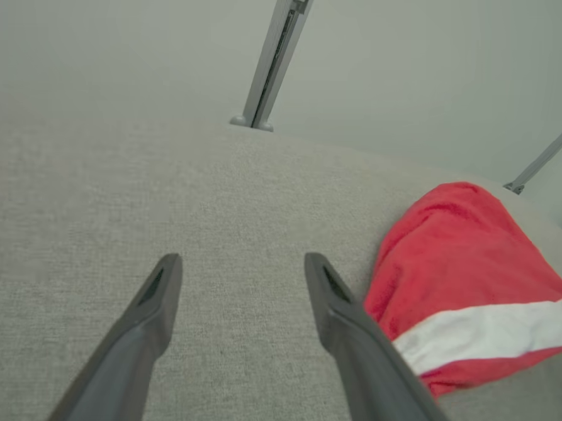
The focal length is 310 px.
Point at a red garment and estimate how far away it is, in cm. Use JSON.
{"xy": [477, 311], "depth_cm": 18.9}
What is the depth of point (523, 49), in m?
0.723
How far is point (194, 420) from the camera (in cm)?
14.4
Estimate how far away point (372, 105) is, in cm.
76.7
